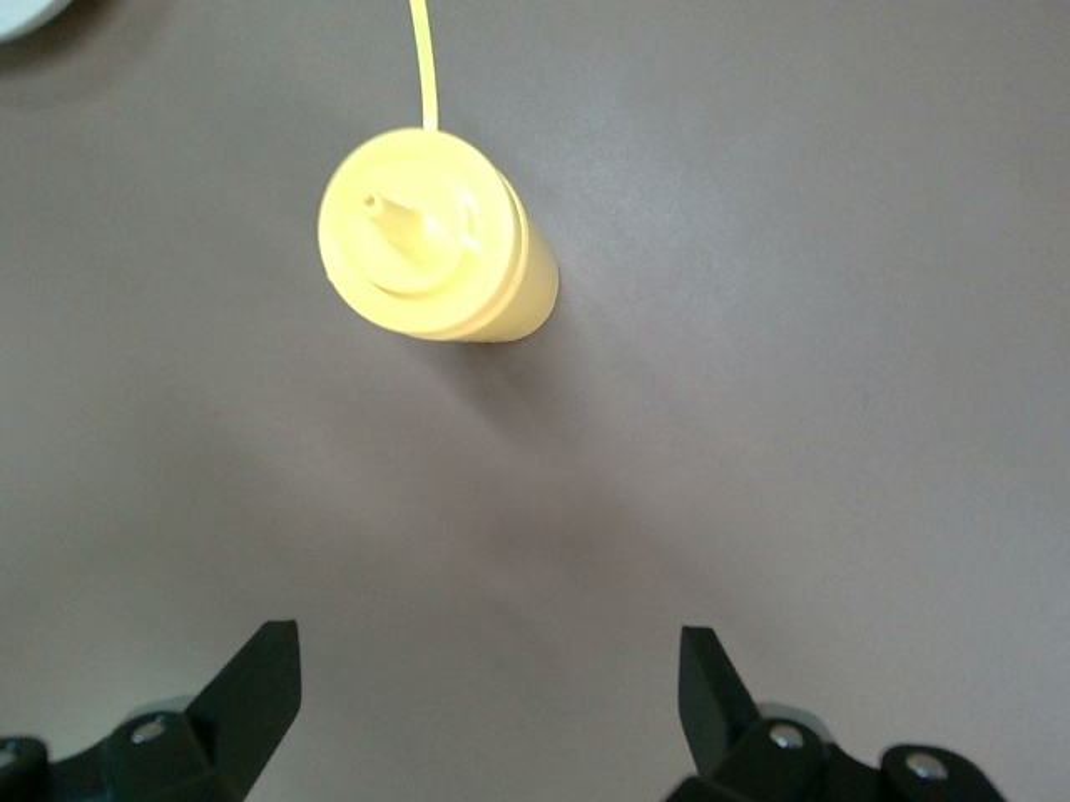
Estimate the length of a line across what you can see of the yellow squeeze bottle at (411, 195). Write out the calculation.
Physical span ≈ 5.6 cm
Opposite edges: (319, 241), (485, 159)
Span in the image = √((485 - 319)² + (241 - 159)²) = 185 px
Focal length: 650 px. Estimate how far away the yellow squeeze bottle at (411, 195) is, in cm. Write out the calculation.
Depth = focal length × physical span / span in the image = 650 × 5.6 / 185 = 19.7 cm
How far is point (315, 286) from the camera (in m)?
0.366
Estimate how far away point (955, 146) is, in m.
0.325
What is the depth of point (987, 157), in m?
0.324
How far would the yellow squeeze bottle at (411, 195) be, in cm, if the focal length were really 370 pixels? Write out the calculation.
Depth = focal length × physical span / span in the image = 370 × 5.6 / 185 = 11.2 cm
